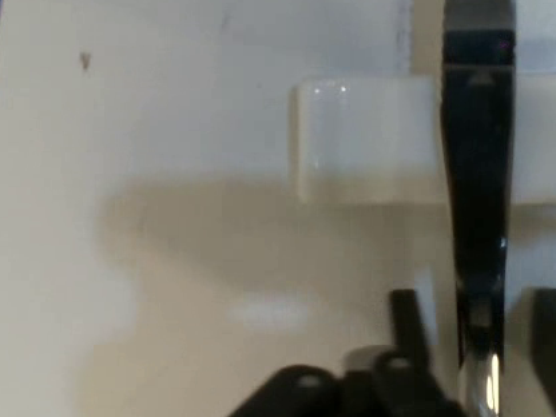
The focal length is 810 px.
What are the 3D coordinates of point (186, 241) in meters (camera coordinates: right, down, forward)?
(-0.024, 0.008, 0.211)

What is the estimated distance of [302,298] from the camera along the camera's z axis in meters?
0.206

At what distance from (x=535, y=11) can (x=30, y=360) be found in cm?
15.7

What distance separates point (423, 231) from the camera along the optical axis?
199 mm

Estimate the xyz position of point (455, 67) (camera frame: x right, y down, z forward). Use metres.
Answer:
(0.038, -0.030, 0.170)

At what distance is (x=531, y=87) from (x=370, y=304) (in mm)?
66

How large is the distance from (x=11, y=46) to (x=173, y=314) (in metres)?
0.081

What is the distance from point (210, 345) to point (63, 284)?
0.042 m

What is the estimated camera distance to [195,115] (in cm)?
20.7

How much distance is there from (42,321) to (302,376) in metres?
0.106

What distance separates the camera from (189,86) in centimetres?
20.7

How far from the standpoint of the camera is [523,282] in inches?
7.69

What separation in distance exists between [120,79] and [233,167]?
37 mm

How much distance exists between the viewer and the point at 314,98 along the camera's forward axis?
0.191 metres

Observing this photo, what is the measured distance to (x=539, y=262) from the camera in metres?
0.194

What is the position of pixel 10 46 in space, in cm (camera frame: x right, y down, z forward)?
(-6.9, -4.2, 21.5)

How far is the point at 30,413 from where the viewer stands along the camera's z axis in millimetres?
222

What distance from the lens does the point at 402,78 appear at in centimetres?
18.8
